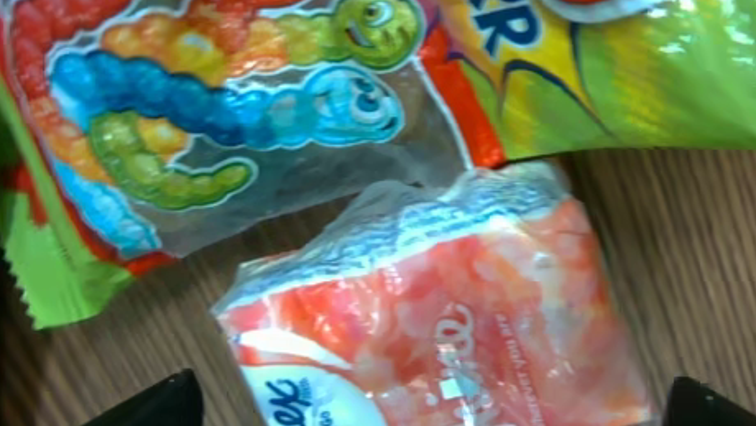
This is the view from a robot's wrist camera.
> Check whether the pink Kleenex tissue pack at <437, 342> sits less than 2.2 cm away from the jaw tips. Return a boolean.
true
